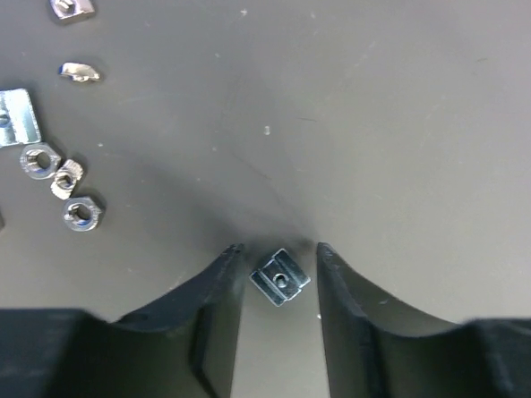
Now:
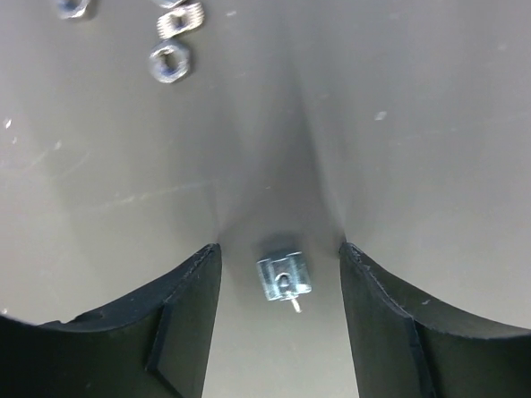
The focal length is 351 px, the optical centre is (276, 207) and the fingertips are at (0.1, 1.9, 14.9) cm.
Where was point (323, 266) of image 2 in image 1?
[309, 265]
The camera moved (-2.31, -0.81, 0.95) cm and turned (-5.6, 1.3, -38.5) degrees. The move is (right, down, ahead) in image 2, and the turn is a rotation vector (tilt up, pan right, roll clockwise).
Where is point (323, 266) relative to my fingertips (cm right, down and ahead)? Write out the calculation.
Same point in image 1: (309, 265)
Lens distortion: small
Corrected for the turn = (309, 265) rotated by (5.6, -1.3, 38.5) degrees = (270, 238)
Shift in x = 270 - 323 = -53 px
Pixels from centre = 270 - 276 = -6 px
Depth = (focal length * move right - pixels from centre * move ahead) / shift = (351 * (-2.31) - (-6) * 0.95) / (-53) = (-810.81 - (-5.7)) / (-53) = -805.11 / (-53) = 15.2 cm
Right of the camera = (x - centre x) * depth / focal length = (323 - 276) * 15.2 / 351 = 2.0 cm
Down from the camera = (y - centre y) * depth / focal length = (266 - 207) * 15.2 / 351 = 2.6 cm
From the fingertips = (right, down, depth) - fingertips = (2.0, 2.6, 15.2) - (0.1, 1.9, 14.9) = (1.9, 0.7, 0.3) cm
Would the fingertips close on that exact spot? yes
